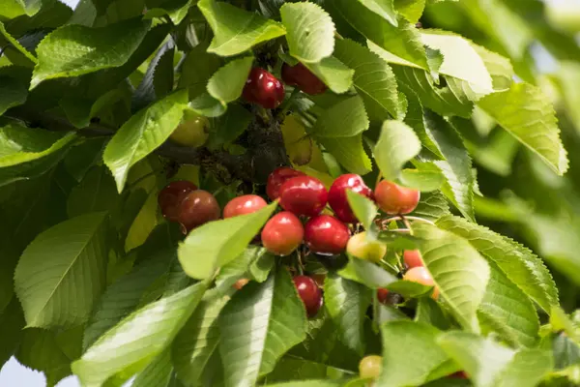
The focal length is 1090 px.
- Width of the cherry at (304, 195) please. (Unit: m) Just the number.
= 0.02
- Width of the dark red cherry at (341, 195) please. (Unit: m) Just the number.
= 0.02
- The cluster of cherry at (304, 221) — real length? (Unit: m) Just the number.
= 0.12
